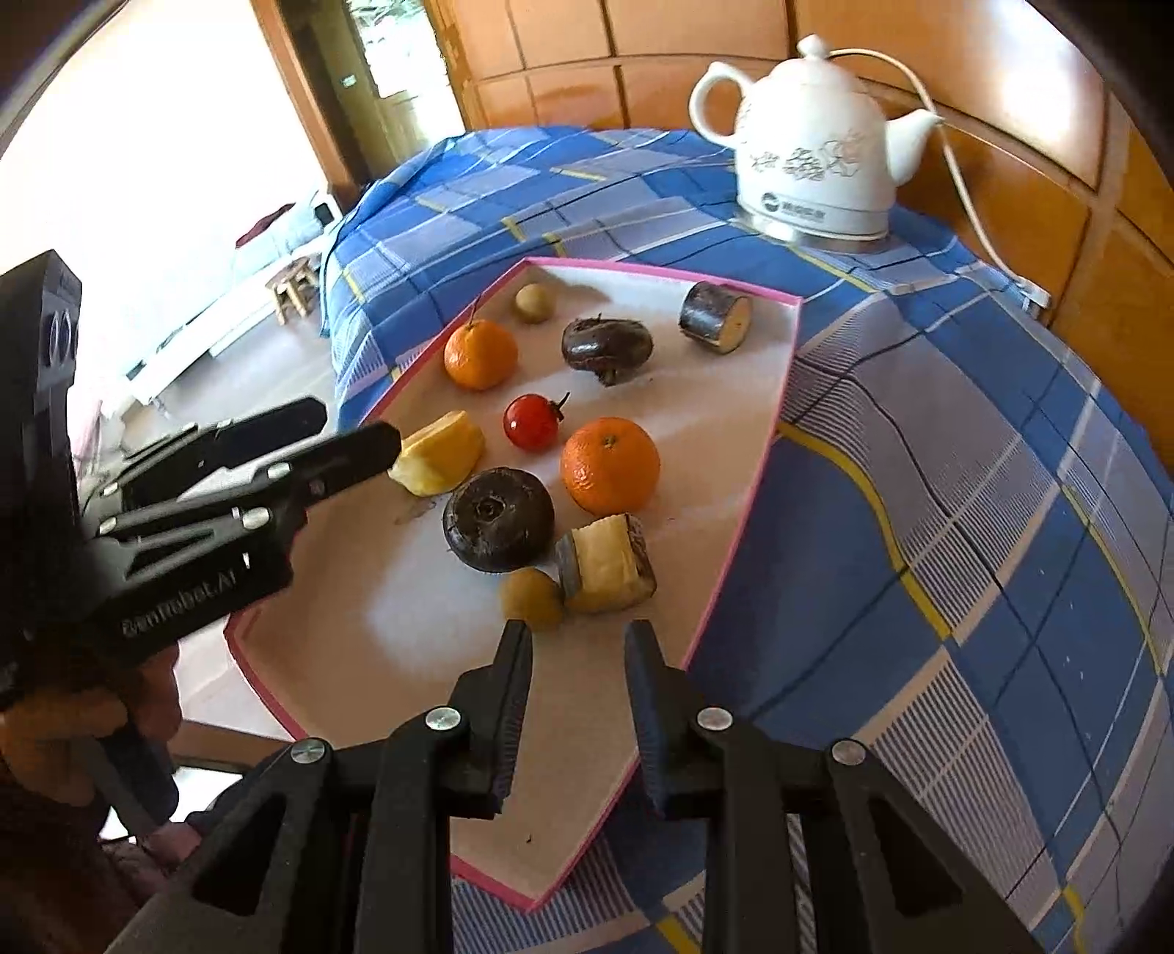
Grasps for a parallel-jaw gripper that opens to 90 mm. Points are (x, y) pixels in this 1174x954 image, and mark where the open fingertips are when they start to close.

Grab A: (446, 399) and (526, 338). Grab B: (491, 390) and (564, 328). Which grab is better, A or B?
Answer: A

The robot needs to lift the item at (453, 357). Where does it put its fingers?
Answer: [[440, 412], [527, 326]]

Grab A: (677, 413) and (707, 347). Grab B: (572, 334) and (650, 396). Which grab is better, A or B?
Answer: B

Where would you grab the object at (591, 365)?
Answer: [[552, 380], [657, 342]]

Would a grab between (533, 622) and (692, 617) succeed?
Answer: No

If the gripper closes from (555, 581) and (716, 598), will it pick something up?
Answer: No

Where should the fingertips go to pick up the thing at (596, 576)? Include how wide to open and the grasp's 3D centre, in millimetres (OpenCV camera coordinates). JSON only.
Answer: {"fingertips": [[540, 596], [679, 567]], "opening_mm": 53, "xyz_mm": [12, 26, 166]}

